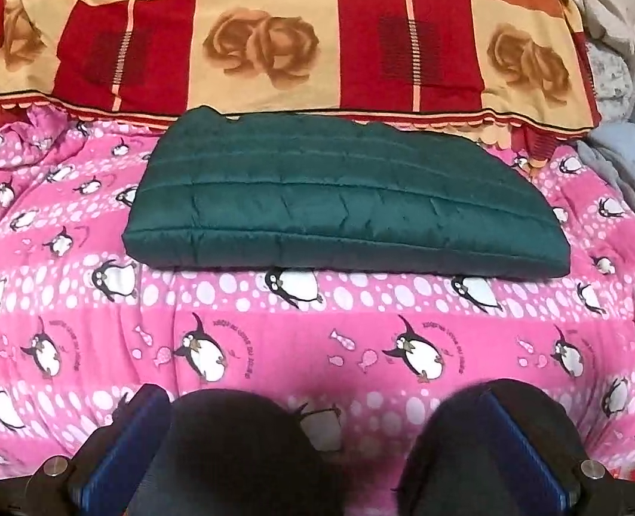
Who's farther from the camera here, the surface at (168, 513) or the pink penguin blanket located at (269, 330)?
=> pink penguin blanket located at (269, 330)
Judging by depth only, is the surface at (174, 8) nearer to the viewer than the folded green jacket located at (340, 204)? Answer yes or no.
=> no
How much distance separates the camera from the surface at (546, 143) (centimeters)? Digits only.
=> 61.2
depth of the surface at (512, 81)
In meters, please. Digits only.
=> 0.613
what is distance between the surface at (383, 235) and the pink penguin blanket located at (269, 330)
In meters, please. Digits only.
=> 0.130
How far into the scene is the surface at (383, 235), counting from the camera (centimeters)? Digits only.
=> 31.5
